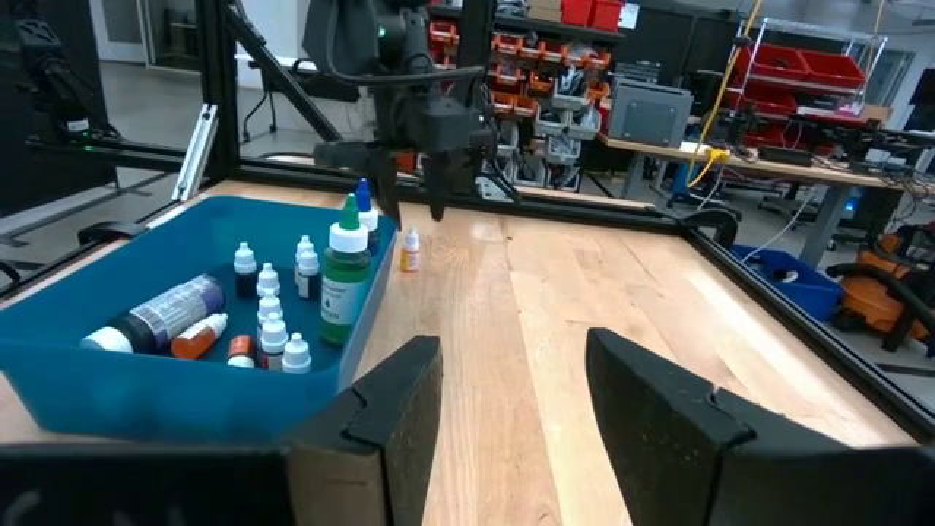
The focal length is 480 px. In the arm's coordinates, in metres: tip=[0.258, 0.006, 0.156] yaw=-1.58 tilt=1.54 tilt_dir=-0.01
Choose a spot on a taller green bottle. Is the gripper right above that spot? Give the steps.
Taller green bottle: pixel (345, 272)
Where the gripper would land: below the picture
Error right in the picture ~ -0.093 m
Error up in the picture ~ 0.225 m
Picture right, in the arm's axes = (cos(yaw), sin(yaw)) = (cos(-1.58), sin(-1.58)) = (-0.009, -1.000)
Picture up, in the arm's axes = (-sin(yaw), cos(yaw)) = (1.000, -0.009)
Move = error right * picture right + error up * picture up = -0.093 * (-0.009, -1.000) + 0.225 * (1.000, -0.009) = (0.226, 0.091) m
Target = tip + move = (0.258, 0.006) + (0.226, 0.091) = (0.484, 0.097) m
Length of the move = sqrt(0.226**2 + 0.091**2) = 0.244 m
Lined up (within 0.02 m)? 0.244 >= 0.02, so no
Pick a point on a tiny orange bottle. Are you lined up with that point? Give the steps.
Tiny orange bottle: pixel (193, 342)
Where the gripper would land: below the picture
Error right in the picture ~ -0.184 m
Error up in the picture ~ 0.180 m
Picture right, in the arm's axes = (cos(yaw), sin(yaw)) = (cos(-1.58), sin(-1.58)) = (-0.009, -1.000)
Picture up, in the arm's axes = (-sin(yaw), cos(yaw)) = (1.000, -0.009)
Move = error right * picture right + error up * picture up = -0.184 * (-0.009, -1.000) + 0.180 * (1.000, -0.009) = (0.182, 0.182) m
Target = tip + move = (0.258, 0.006) + (0.182, 0.182) = (0.440, 0.188) m
Length of the move = sqrt(0.182**2 + 0.182**2) = 0.257 m
Lined up (within 0.02 m)? 0.257 >= 0.02, so no
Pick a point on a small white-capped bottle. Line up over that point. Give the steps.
Small white-capped bottle: pixel (297, 358)
Where the gripper would land: below the picture
Error right in the picture ~ -0.102 m
Error up in the picture ~ 0.149 m
Picture right, in the arm's axes = (cos(yaw), sin(yaw)) = (cos(-1.58), sin(-1.58)) = (-0.009, -1.000)
Picture up, in the arm's axes = (-sin(yaw), cos(yaw)) = (1.000, -0.009)
Move = error right * picture right + error up * picture up = -0.102 * (-0.009, -1.000) + 0.149 * (1.000, -0.009) = (0.150, 0.101) m
Target = tip + move = (0.258, 0.006) + (0.150, 0.101) = (0.408, 0.107) m
Length of the move = sqrt(0.150**2 + 0.101**2) = 0.181 m
Lined up before moving (within 0.02 m)? 0.181 >= 0.02, so no
